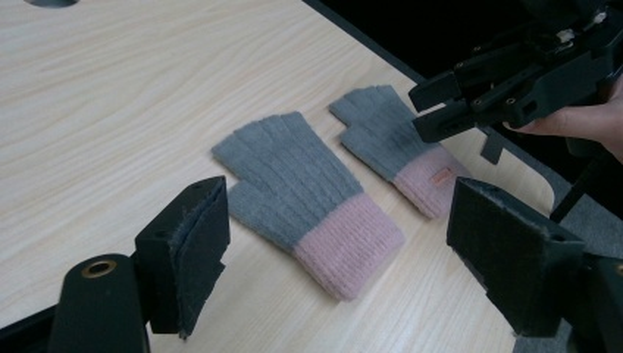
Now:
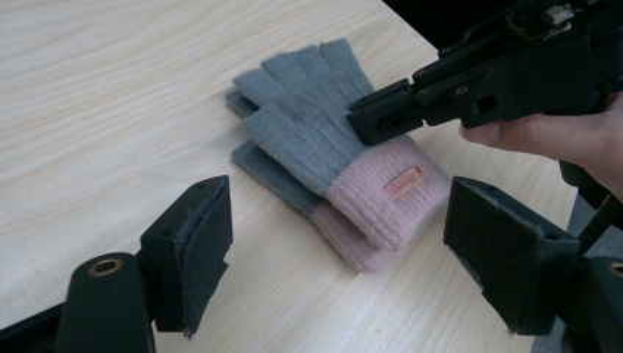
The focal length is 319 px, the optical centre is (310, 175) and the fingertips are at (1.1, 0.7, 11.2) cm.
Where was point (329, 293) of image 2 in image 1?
[313, 322]
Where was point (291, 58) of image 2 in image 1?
[260, 126]
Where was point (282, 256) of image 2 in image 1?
[269, 291]
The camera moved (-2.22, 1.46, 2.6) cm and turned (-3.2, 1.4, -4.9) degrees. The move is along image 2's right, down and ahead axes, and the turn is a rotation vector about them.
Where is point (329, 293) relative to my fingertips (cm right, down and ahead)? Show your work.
Match in image 1: (313, 322)
Lens distortion: small
Without the rotation = (313, 322) rotated by (3.2, -1.4, 4.9) degrees = (294, 300)
Disparity in x = 294 − 329 = -35 px
Pixels from centre = 294 − 310 = -16 px
Depth = (focal length × move right − pixels from centre × move ahead) / disparity = (319 × (-2.22) − (-16) × 2.6) / (-35) = (-708.18 − (-41.6)) / (-35) = -666.58 / (-35) = 19.0 cm
Right of the camera = (x − centre x) × depth / focal length = (329 − 310) × 19.0 / 319 = 1.1 cm
Down from the camera = (y − centre y) × depth / focal length = (293 − 175) × 19.0 / 319 = 7.0 cm
From the fingertips = (right, down, depth) − fingertips = (1.1, 7.0, 19.0) − (1.1, 0.7, 11.2) = (0.0, 6.3, 7.8) cm
If I closed now, would that point be between the fingertips? no
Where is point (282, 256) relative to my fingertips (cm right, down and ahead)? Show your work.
Match in image 1: (269, 291)
Lens distortion: small
Without the rotation = (269, 291) rotated by (3.2, -1.4, 4.9) degrees = (253, 267)
Disparity in x = 253 − 282 = -29 px
Pixels from centre = 253 − 310 = -57 px
Depth = (focal length × move right − pixels from centre × move ahead) / disparity = (319 × (-2.22) − (-57) × 2.6) / (-29) = (-708.18 − (-148.2)) / (-29) = -559.98 / (-29) = 19.3 cm
Right of the camera = (x − centre x) × depth / focal length = (282 − 310) × 19.3 / 319 = -1.7 cm
Down from the camera = (y − centre y) × depth / focal length = (256 − 175) × 19.3 / 319 = 4.9 cm
From the fingertips = (right, down, depth) − fingertips = (-1.7, 4.9, 19.3) − (1.1, 0.7, 11.2) = (-2.8, 4.2, 8.1) cm
If I closed now, would that point be between the fingertips? no
